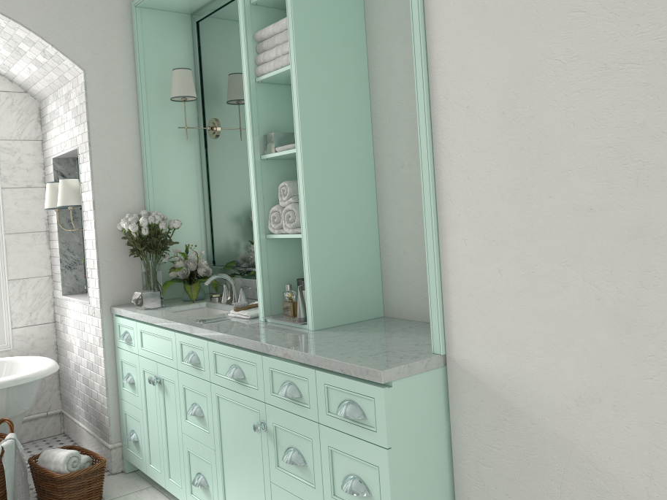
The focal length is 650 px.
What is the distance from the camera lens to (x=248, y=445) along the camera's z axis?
121 inches

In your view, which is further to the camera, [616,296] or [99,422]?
[99,422]

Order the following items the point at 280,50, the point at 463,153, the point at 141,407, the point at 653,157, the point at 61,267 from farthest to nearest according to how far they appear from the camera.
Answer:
the point at 61,267, the point at 141,407, the point at 280,50, the point at 463,153, the point at 653,157

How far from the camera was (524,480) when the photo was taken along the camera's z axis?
2.17 meters

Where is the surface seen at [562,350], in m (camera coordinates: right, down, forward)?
(0.71, 0.31, 2.00)

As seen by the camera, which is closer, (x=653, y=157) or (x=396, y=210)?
(x=653, y=157)

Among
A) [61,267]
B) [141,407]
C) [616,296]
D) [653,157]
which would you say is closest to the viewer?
[653,157]

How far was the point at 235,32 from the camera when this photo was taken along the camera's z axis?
425 cm

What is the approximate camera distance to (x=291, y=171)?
3496mm

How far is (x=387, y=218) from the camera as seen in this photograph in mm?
3221

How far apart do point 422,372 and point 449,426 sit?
0.26 metres

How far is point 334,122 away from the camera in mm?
3108

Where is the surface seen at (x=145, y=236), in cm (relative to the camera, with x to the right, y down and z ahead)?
(-123, -9, 427)

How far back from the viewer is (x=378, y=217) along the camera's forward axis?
3.28 meters

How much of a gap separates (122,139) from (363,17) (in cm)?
211

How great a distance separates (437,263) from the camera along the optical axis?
238 centimetres

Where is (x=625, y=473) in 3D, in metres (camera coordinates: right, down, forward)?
(0.84, 0.64, 1.88)

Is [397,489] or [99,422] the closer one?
[397,489]

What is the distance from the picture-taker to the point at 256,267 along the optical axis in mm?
3418

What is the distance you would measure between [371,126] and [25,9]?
2502 mm

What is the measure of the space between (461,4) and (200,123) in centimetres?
292

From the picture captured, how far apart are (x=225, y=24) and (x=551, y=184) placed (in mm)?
3066

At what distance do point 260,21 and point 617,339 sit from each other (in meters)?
2.42
